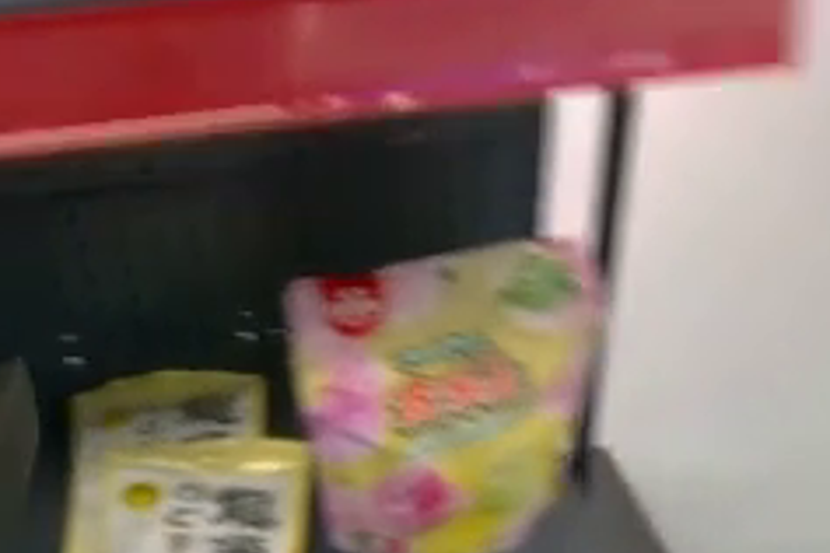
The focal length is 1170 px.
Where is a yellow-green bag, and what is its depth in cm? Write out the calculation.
Position in the image: (450, 400)
Edges: (310, 439), (582, 387)
Size in pixels = sqrt((582 - 310)**2 + (439 - 387)**2) = 277 px
True size ~ 16.2 cm
Distance from the camera = focal length * true size / size in pixels = 1170 * 16.2 / 277 = 68.4 cm
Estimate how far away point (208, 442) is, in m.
0.783
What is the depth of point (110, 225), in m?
0.777
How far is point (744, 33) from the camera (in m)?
0.387
